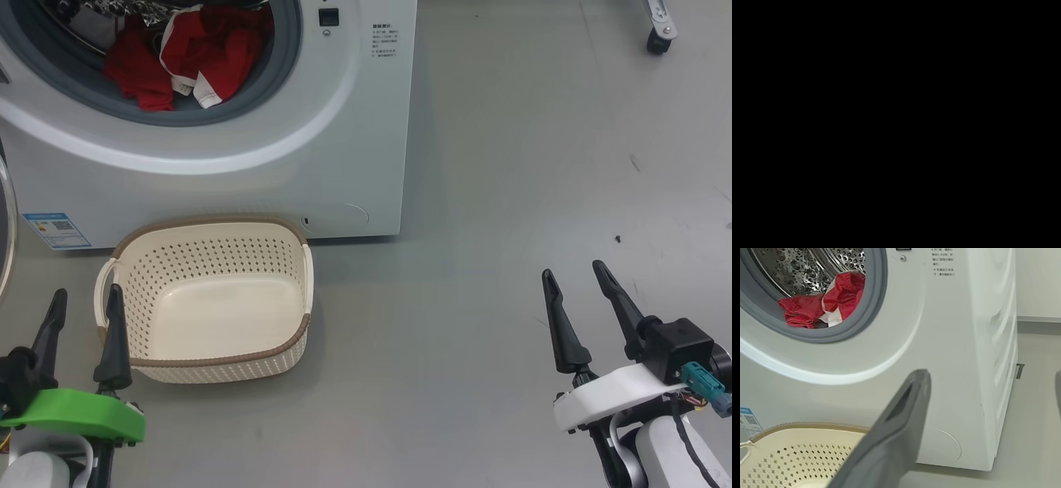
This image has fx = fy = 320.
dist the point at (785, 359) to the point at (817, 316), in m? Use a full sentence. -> The distance of the point at (785, 359) from the point at (817, 316) is about 0.110 metres.
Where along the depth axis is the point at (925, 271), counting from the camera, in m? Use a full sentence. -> The depth of the point at (925, 271) is 0.424 metres.
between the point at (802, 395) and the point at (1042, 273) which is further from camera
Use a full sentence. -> Measured from the camera, the farther of the point at (802, 395) and the point at (1042, 273) is the point at (1042, 273).
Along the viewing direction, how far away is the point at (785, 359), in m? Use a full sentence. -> The camera sees the point at (785, 359) at a depth of 0.666 metres.
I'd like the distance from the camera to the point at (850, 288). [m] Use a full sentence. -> The image puts the point at (850, 288) at a depth of 0.629 metres.
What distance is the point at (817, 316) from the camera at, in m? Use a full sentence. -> Measured from the camera, the point at (817, 316) is 0.616 metres away.
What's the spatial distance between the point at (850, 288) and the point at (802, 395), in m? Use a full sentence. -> The point at (850, 288) and the point at (802, 395) sit about 0.224 metres from each other.
